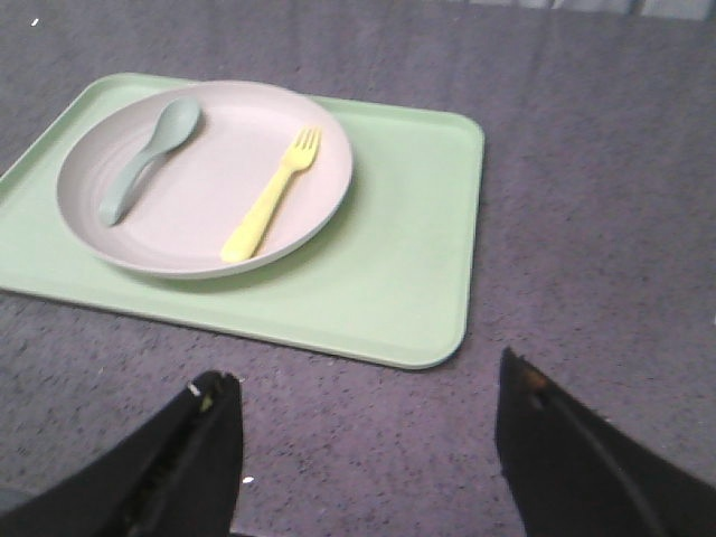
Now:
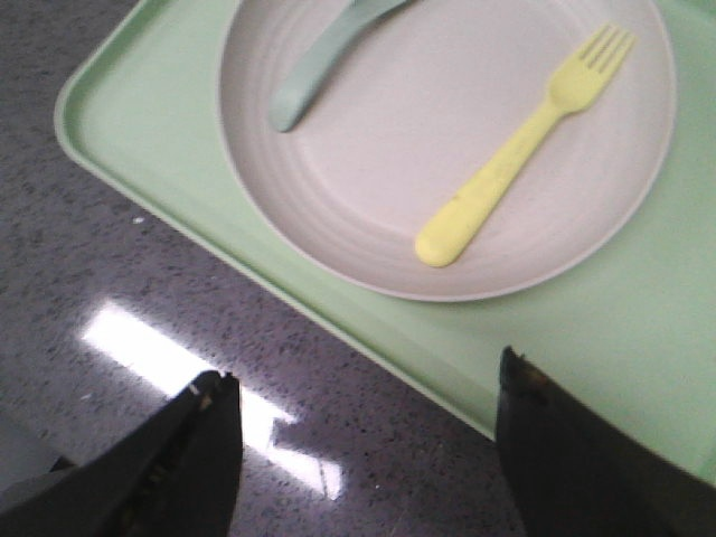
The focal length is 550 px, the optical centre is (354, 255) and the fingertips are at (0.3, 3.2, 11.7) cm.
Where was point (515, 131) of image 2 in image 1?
[267, 183]
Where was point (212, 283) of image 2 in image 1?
[77, 328]
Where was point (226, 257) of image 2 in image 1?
[85, 308]
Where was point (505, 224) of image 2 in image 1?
[279, 232]
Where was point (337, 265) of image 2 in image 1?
[174, 284]
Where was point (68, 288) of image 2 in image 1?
out of view
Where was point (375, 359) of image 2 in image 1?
[214, 335]
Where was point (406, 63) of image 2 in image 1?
[191, 172]
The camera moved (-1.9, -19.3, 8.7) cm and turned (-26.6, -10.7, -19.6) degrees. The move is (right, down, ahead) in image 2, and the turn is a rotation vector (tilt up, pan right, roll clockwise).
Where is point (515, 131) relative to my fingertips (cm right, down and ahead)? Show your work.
In image 1: (267, 183)
Lens distortion: small
Without the rotation = (267, 183) rotated by (26.6, 10.7, 19.6) degrees = (448, -123)
Parallax in y = -123 − 131 = -254 px
Pixels from centre = -123 − 255 = -378 px
Depth = (focal length × move down − pixels from centre × move ahead) / parallax = (550 × (-19.3) − (-378) × 8.7) / (-254) = (-10615 − (-3288.6)) / (-254) = -7326.4 / (-254) = 28.8 cm
Right of the camera = (x − centre x) × depth / focal length = (515 − 354) × 28.8 / 550 = 8.4 cm
Down from the camera = (y − centre y) × depth / focal length = (131 − 255) × 28.8 / 550 = -6.5 cm
From the fingertips = (right, down, depth) − fingertips = (8.4, -6.5, 28.8) − (0.3, 3.2, 11.7) = (8.1, -9.7, 17.1) cm
Between the fingers? no
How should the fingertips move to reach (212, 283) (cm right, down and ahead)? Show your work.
In image 1: (77, 328)
Lens distortion: small
Without the rotation = (77, 328) rotated by (26.6, 10.7, 19.6) degrees = (215, -10)
Parallax in y = -10 − 283 = -293 px
Pixels from centre = -10 − 255 = -265 px
Depth = (focal length × move down − pixels from centre × move ahead) / parallax = (550 × (-19.3) − (-265) × 8.7) / (-293) = (-10615 − (-2305.5)) / (-293) = -8309.5 / (-293) = 28.4 cm
Right of the camera = (x − centre x) × depth / focal length = (212 − 354) × 28.4 / 550 = -7.3 cm
Down from the camera = (y − centre y) × depth / focal length = (283 − 255) × 28.4 / 550 = 1.4 cm
From the fingertips = (right, down, depth) − fingertips = (-7.3, 1.4, 28.4) − (0.3, 3.2, 11.7) = (-7.6, -1.8, 16.7) cm
Between the fingers? no
